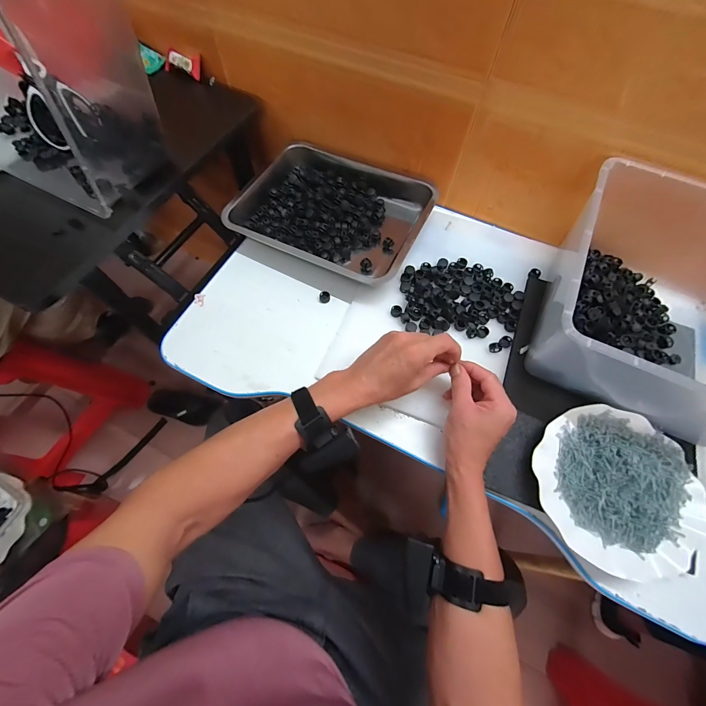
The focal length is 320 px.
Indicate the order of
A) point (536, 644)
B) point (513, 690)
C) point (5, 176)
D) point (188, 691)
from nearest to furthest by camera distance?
point (188, 691)
point (513, 690)
point (5, 176)
point (536, 644)

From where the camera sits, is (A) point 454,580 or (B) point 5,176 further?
(B) point 5,176

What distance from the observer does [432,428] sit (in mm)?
432

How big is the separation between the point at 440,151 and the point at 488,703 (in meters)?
0.687

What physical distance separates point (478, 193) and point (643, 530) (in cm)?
52.4

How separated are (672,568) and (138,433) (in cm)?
133.5

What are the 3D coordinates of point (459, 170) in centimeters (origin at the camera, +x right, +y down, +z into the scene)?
(18.0, -30.7, 53.1)

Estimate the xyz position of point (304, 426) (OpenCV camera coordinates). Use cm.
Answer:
(-5.2, 7.9, 34.0)

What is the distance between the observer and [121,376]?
1060mm

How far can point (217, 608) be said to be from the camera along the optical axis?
398 millimetres

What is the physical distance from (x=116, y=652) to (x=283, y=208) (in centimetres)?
58.2

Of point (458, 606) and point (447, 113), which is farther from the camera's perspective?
point (447, 113)

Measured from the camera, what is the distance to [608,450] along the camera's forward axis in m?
0.382

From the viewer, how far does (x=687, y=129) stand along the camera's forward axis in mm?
389

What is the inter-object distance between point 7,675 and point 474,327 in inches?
20.86

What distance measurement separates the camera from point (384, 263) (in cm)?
53.0

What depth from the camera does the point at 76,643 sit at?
196mm

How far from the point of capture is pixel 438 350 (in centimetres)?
35.0

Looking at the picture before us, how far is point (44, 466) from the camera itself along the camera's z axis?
2.826ft

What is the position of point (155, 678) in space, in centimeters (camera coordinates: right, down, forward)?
(-14.5, 23.8, 23.1)

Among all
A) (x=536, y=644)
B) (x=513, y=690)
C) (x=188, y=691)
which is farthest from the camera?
(x=536, y=644)

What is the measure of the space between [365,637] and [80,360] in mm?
1050

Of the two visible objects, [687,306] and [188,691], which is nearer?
[188,691]
